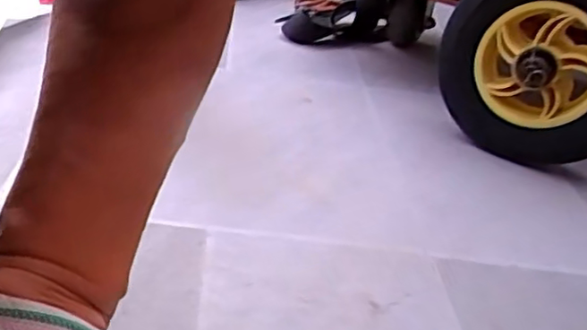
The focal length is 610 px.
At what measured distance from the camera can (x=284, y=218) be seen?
58.4cm

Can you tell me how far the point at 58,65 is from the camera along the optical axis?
286 millimetres

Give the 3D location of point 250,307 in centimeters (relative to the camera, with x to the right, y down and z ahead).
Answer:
(-3.4, 10.9, 46.4)

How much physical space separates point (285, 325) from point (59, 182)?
0.252m

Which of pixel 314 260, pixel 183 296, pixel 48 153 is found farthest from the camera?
pixel 314 260

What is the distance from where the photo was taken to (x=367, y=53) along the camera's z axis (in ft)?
3.416

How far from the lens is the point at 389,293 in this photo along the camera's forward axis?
507 mm

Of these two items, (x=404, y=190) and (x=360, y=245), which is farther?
(x=404, y=190)

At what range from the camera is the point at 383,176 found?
679 millimetres

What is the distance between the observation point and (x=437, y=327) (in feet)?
1.587

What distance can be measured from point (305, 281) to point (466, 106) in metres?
0.362

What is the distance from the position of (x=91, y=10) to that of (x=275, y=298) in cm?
27.4

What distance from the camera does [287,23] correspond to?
983 millimetres

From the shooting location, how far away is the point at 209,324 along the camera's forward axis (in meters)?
0.443

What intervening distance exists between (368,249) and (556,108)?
29.6cm

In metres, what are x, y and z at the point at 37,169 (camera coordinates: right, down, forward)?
(-0.114, 0.002, 0.260)

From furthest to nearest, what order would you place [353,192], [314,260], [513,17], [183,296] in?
[513,17] → [353,192] → [314,260] → [183,296]

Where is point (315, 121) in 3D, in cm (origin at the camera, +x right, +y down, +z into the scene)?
(2.6, -5.4, 79.1)

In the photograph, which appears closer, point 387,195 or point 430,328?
point 430,328

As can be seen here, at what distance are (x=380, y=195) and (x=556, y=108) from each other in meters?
0.222

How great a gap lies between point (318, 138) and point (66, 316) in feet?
1.738

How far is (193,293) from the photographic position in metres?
0.465

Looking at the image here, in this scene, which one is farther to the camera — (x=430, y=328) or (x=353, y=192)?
(x=353, y=192)
